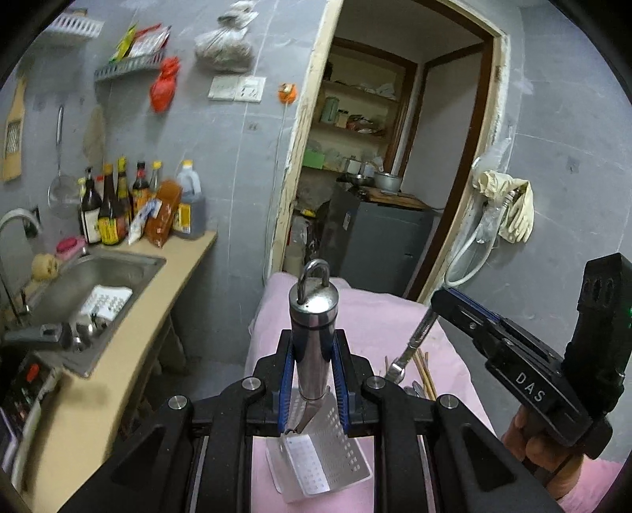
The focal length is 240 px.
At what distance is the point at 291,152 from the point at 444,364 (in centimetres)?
73.7

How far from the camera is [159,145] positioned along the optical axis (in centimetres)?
61.2

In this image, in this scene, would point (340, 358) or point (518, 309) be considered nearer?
point (340, 358)

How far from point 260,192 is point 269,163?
0.336ft

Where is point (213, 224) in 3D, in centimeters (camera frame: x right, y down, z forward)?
(-34.3, -17.9, 78.9)

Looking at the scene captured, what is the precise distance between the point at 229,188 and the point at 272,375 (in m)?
0.76

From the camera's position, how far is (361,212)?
3.843 ft

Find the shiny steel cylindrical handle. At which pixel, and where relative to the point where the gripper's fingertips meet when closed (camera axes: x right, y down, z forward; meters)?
(314,328), offset (0.001, -0.014, -0.035)

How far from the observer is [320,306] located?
93 millimetres

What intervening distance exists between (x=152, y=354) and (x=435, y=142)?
1883mm

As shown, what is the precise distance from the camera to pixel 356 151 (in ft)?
6.18

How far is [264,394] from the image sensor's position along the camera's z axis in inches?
3.03

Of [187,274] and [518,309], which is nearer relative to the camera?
[187,274]

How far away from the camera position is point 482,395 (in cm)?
69.8

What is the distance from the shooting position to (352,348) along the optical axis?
19.16 inches

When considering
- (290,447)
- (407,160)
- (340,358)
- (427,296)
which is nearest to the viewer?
(340,358)

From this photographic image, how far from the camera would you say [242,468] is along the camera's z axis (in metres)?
0.04

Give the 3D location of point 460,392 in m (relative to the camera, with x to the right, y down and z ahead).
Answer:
(0.328, 0.259, 0.420)

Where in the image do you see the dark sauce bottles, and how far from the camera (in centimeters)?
(111, 209), 53.2 centimeters
